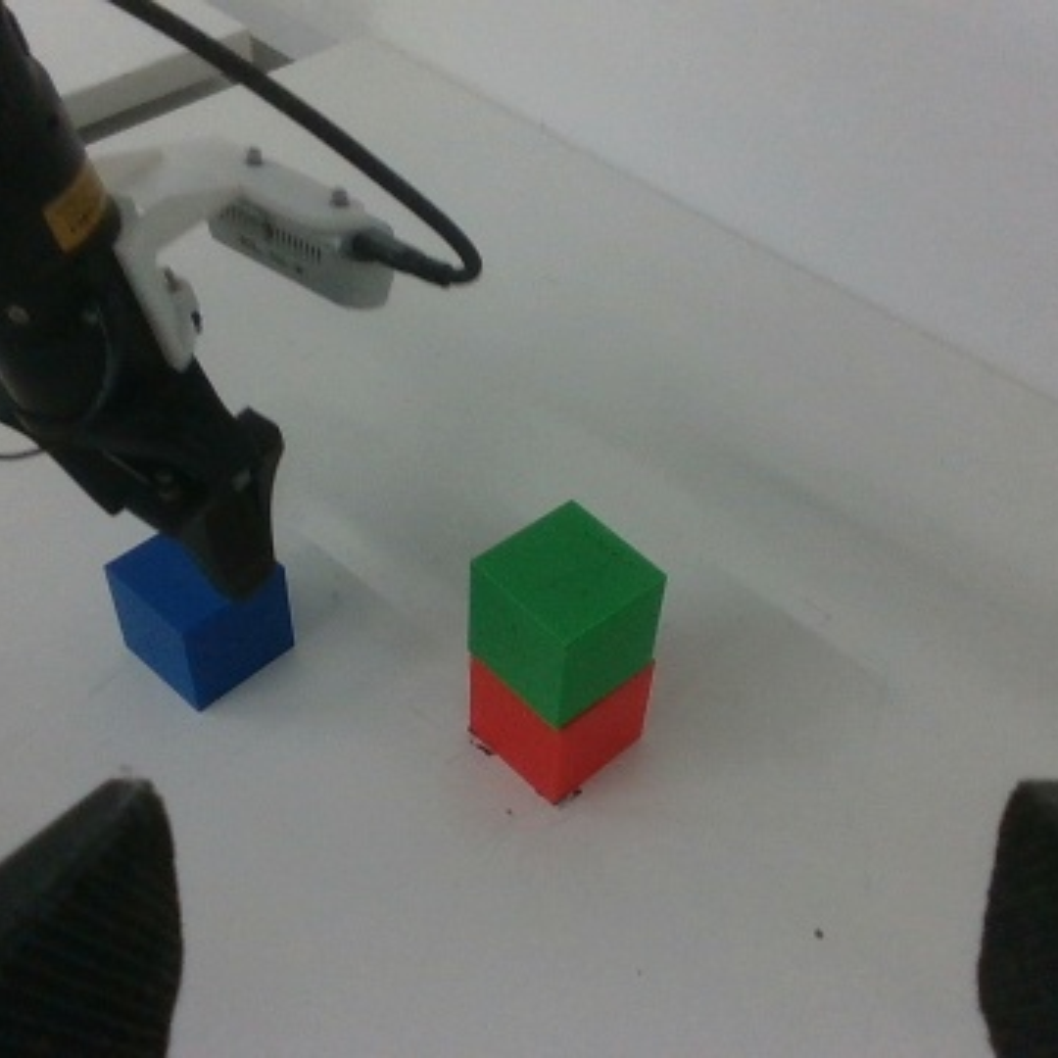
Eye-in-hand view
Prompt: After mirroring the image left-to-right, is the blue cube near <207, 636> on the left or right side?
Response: right

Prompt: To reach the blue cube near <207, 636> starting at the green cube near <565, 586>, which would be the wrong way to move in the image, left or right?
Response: right

